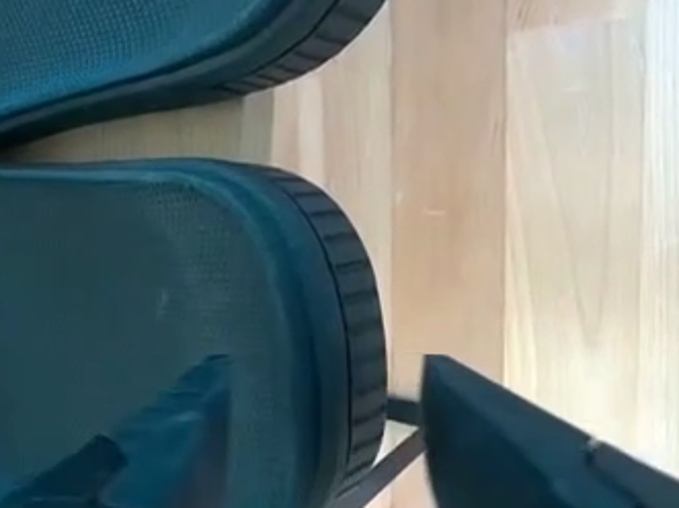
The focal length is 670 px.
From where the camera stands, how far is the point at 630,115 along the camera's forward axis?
0.772ft

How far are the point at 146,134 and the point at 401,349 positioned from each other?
0.165 m

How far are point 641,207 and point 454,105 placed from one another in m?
0.077

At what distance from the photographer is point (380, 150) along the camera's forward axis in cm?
27.9

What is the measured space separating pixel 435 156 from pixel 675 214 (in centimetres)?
8.6

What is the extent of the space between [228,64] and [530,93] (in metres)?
0.164

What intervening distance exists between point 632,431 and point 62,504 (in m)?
0.225

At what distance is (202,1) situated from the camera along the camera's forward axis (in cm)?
11.5

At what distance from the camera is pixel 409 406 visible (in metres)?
0.276

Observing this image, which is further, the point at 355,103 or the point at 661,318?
the point at 355,103

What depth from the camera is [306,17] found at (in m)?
0.108

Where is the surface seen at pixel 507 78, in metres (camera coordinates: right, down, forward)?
(0.061, -0.065, 0.254)

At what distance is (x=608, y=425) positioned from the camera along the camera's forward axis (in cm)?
24.2

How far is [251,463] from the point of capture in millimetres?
117

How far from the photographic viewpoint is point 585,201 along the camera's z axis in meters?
0.243

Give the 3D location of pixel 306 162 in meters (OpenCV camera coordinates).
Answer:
(-0.015, -0.040, 0.295)

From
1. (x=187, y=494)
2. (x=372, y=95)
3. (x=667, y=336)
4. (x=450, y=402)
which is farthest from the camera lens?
(x=372, y=95)

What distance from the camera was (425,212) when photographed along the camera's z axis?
0.271 meters

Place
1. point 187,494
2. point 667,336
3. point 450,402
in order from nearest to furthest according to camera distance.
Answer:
point 187,494
point 450,402
point 667,336

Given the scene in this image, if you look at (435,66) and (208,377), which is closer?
(208,377)

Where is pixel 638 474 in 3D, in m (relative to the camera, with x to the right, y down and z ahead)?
(0.030, 0.022, 0.069)

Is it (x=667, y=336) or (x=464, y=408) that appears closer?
(x=464, y=408)

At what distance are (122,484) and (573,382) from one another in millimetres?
215
